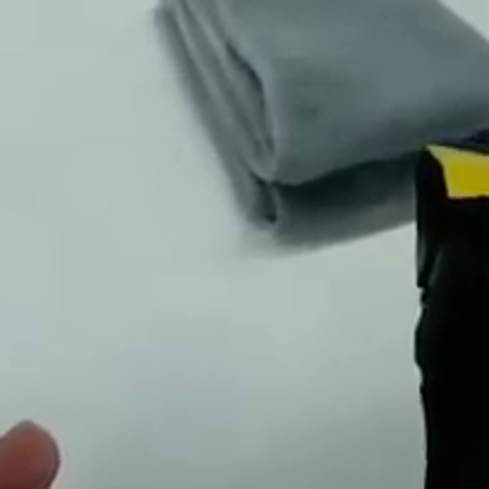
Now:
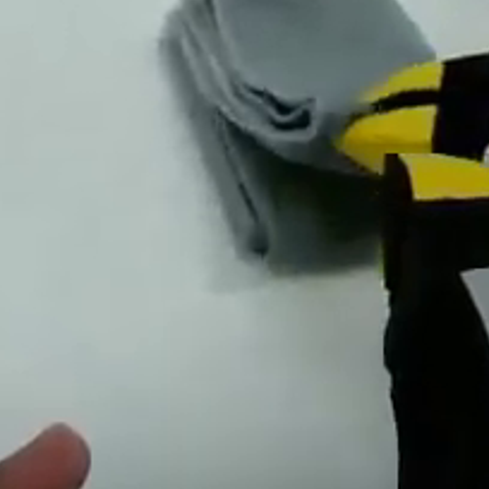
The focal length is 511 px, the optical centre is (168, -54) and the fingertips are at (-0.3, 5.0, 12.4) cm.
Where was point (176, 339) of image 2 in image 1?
[184, 314]
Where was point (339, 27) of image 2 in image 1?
out of view
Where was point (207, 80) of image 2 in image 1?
[203, 48]
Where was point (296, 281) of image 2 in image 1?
[308, 246]
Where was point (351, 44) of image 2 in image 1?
out of view
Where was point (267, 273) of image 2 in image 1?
[277, 239]
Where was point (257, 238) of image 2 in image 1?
[265, 204]
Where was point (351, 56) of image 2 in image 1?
[349, 10]
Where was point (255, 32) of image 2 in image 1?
out of view
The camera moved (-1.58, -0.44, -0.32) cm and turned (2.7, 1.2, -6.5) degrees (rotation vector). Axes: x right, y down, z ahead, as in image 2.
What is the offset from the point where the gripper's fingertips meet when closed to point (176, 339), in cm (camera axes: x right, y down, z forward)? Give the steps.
In image 1: (184, 314)
Lens distortion: too large to triangulate
Depth by eye ≈ 15.0 cm
Right of the camera ≈ 0.3 cm
Down from the camera ≈ 14.7 cm
Offset = (right, down, depth) − fingertips = (0.3, 14.7, 15.0) − (-0.3, 5.0, 12.4) = (0.6, 9.7, 2.6) cm
Is that point where the fingertips would close? no
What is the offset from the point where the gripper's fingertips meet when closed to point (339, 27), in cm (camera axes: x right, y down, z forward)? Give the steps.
In image 1: out of view, so can't triangulate
Depth by eye ≈ 30.0 cm
Right of the camera ≈ 10.5 cm
Down from the camera ≈ 5.0 cm
Offset = (right, down, depth) − fingertips = (10.5, 5.0, 30.0) − (-0.3, 5.0, 12.4) = (10.8, 0.0, 17.6) cm
Is that point where the fingertips would close? no
